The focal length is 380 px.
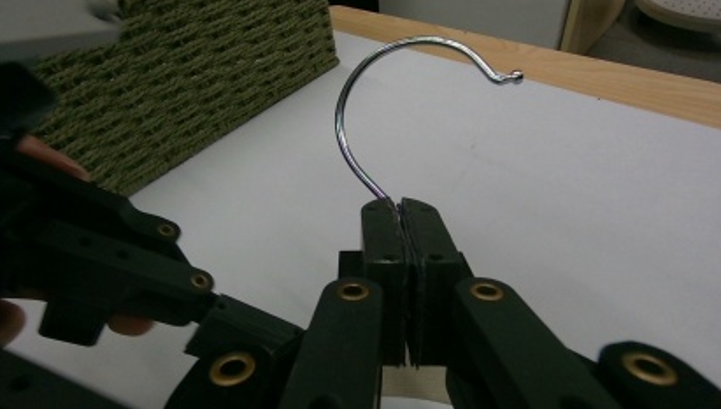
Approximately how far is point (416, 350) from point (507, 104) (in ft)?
0.857

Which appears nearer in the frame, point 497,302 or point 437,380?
point 497,302

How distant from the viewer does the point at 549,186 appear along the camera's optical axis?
0.766 ft

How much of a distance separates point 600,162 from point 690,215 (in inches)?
2.18

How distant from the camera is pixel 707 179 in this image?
0.219 metres

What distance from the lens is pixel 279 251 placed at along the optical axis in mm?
231

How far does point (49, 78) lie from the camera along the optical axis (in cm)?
22.3

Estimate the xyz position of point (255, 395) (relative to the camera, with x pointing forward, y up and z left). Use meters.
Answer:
(0.050, -0.025, 0.014)

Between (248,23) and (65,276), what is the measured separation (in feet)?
0.804

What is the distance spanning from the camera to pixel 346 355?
0.055 metres

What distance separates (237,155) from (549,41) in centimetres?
132.6

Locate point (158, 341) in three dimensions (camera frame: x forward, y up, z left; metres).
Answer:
(0.201, -0.073, 0.107)

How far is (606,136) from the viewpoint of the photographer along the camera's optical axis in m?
0.257

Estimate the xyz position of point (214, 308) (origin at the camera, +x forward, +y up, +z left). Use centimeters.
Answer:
(10.0, -2.7, 3.8)

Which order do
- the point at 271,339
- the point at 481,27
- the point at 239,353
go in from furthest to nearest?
the point at 481,27
the point at 271,339
the point at 239,353

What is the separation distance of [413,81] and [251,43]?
0.139m

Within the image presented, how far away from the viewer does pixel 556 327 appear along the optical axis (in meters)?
0.176

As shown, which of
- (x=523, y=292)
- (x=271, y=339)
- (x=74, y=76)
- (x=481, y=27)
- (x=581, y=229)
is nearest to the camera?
(x=271, y=339)

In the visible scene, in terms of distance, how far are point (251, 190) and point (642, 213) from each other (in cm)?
24.4

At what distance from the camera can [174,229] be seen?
116mm

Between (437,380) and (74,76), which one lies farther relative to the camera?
(74,76)

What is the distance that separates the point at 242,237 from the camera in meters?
0.242

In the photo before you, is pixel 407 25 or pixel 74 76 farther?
pixel 407 25
